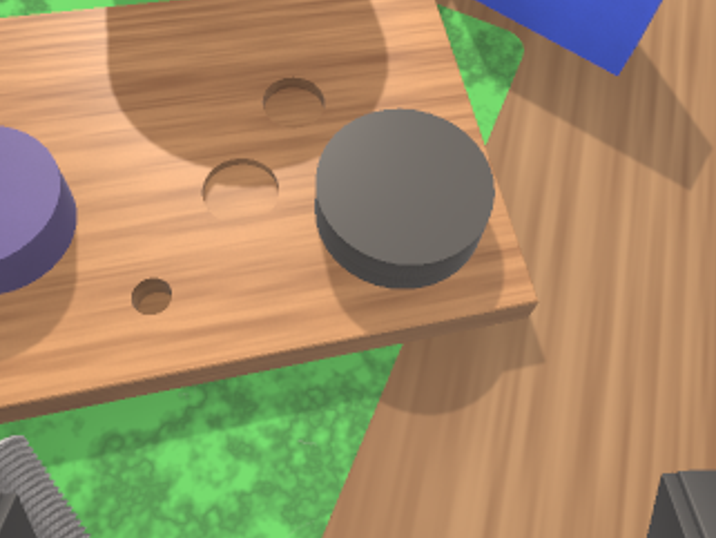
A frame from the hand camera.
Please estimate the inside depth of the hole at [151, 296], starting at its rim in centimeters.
about 1.0 centimeters
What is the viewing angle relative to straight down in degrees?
about 24 degrees
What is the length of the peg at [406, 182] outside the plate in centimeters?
about 1.6 centimeters
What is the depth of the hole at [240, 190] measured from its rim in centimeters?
about 0.3 centimeters
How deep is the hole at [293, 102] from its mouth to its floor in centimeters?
about 0.5 centimeters
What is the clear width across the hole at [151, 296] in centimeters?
about 1.0 centimeters
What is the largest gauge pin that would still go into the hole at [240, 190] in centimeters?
about 2.1 centimeters
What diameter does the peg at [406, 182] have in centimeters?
about 4.8 centimeters
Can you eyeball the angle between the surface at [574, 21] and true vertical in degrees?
about 0 degrees
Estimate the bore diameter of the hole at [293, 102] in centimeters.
about 1.9 centimeters
